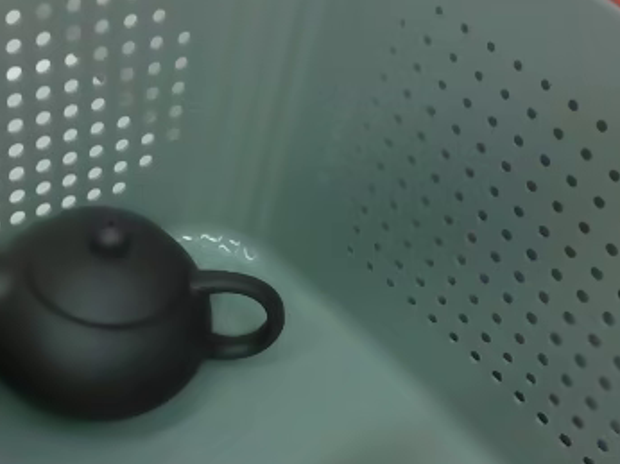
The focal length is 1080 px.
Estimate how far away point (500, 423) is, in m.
0.380
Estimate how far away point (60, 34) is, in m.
0.341
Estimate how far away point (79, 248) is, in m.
0.360
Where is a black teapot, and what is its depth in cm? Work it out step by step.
Pixel: (108, 330)
Edge pixels: (89, 208), (155, 407)
Size in pixels = sqrt((155 - 89)^2 + (407 - 208)^2) = 210 px
Physical size ≈ 7.3 cm
Distance from the camera = focal length * physical size / size in pixels = 1080 * 7.3 / 210 = 37.5 cm
